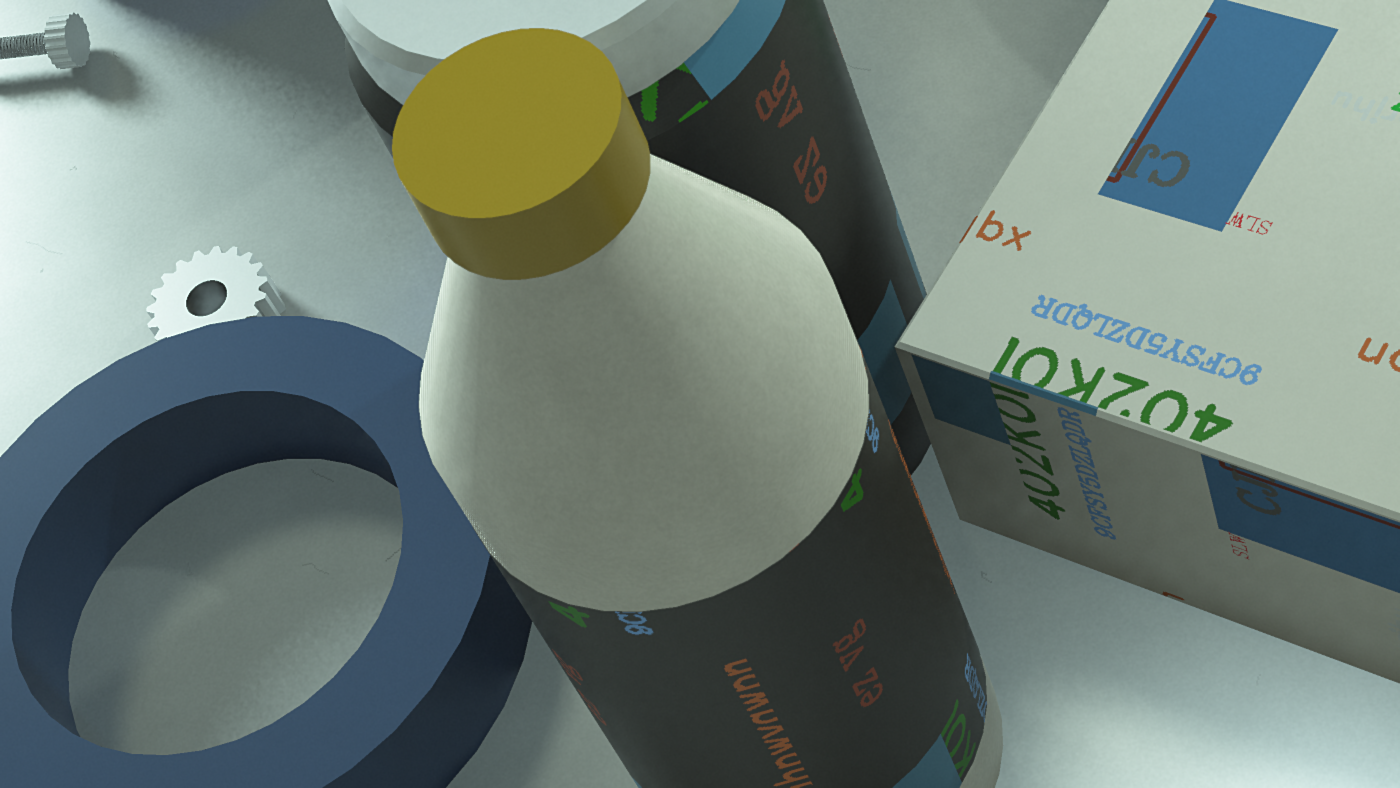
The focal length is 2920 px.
Which sits closer to the camera, the bottle @ (677, 446) or the point at (958, 61), in this frame? Answer: The bottle @ (677, 446).
Answer this for the image: the point at (1022, 40) closer to the camera than the point at (1141, 112)? Answer: Nope.
Depth to the point at (603, 66), please. In cm, please. Round it. Answer: About 36 centimeters.
I want to know how far the point at (459, 8) is from the camera. In cm, please. Round it. Answer: About 42 centimeters.
